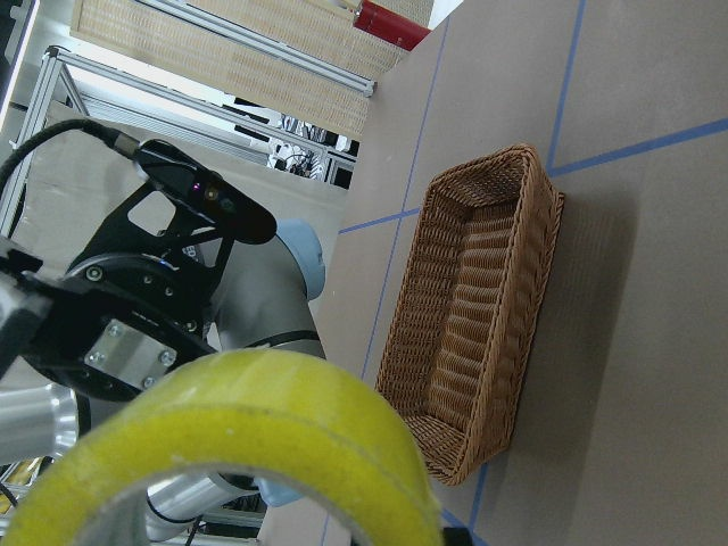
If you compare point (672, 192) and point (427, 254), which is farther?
point (427, 254)

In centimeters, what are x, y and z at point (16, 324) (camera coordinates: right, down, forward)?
(-13.2, 2.0, 19.8)

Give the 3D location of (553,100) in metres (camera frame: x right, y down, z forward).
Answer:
(0.222, -0.200, 0.617)

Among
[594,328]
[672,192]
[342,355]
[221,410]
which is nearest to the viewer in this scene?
[221,410]

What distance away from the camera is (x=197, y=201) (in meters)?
0.28

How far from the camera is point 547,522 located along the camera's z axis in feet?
1.52

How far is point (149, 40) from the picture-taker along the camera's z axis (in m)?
1.67

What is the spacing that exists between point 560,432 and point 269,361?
418 millimetres

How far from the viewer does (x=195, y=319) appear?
276mm

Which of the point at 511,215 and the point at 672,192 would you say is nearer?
the point at 672,192

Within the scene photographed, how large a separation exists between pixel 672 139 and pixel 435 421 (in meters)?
0.40

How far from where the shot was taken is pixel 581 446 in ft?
1.47

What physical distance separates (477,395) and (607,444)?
0.374ft

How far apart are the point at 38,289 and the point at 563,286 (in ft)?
1.48

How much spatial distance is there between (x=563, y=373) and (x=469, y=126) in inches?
17.77

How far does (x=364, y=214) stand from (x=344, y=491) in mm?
1108

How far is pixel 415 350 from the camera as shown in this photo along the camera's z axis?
2.339ft

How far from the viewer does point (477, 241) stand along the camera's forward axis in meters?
0.67

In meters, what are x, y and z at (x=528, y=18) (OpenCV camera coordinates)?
(0.225, -0.347, 0.720)

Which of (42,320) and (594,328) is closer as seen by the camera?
(42,320)

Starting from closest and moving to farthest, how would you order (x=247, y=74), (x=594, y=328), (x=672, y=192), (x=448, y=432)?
1. (x=672, y=192)
2. (x=594, y=328)
3. (x=448, y=432)
4. (x=247, y=74)

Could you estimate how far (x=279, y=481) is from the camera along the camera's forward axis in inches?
4.06

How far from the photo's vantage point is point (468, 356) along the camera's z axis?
0.62 meters
